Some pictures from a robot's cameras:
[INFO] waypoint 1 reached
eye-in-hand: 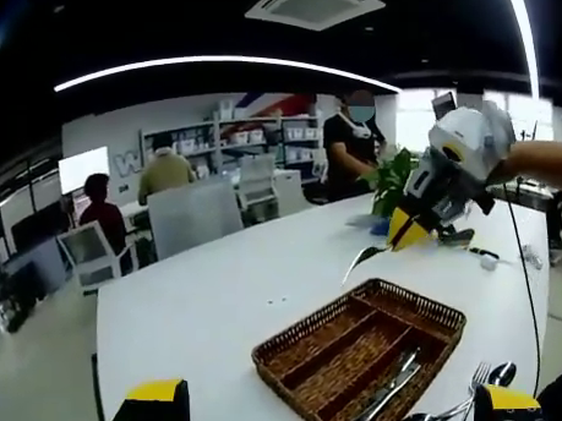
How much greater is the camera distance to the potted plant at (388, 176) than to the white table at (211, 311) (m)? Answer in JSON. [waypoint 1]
{"result_m": 0.225}
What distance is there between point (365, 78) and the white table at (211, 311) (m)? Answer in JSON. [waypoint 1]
{"result_m": 5.501}
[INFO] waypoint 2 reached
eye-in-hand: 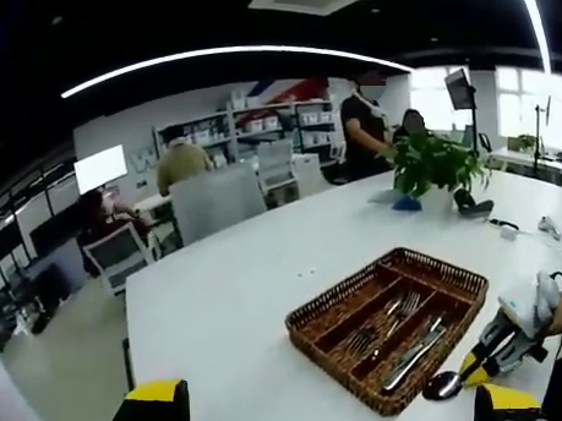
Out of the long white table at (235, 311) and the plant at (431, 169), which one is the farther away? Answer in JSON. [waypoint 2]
{"result": "plant"}
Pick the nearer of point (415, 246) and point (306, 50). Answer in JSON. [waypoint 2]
{"result": "point (415, 246)"}
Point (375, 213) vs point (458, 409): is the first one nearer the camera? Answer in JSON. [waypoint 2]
{"result": false}
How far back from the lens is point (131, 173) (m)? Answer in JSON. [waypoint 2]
{"result_m": 4.516}
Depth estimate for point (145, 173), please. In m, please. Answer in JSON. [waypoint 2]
{"result_m": 4.626}
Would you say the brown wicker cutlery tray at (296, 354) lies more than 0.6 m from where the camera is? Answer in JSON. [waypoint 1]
{"result": false}
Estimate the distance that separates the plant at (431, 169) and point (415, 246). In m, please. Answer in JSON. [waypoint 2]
{"result_m": 0.286}
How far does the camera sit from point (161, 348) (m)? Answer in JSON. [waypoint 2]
{"result_m": 0.490}
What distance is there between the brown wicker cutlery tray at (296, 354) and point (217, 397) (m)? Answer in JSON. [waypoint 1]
{"result_m": 0.171}
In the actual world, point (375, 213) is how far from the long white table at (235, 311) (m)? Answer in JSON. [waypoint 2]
{"result_m": 0.649}
